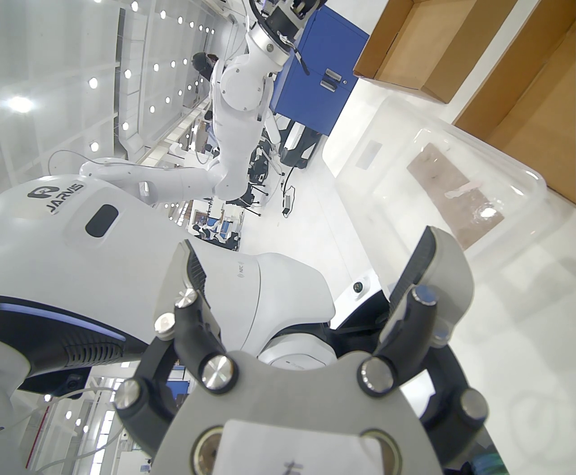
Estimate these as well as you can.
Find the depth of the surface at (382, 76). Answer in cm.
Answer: 55.0cm
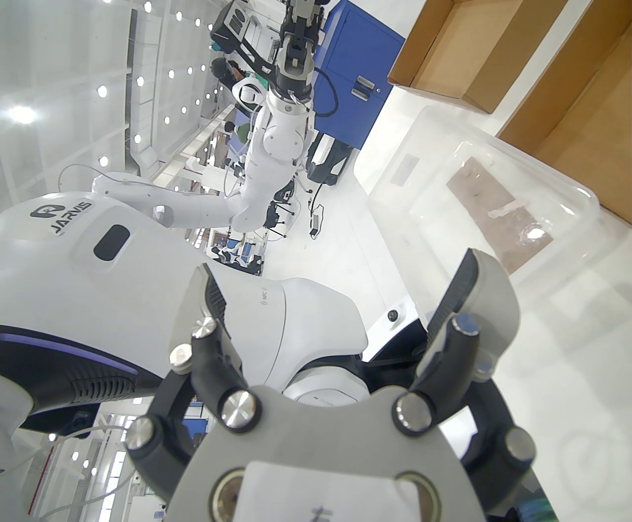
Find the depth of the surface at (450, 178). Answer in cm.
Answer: 41.3cm
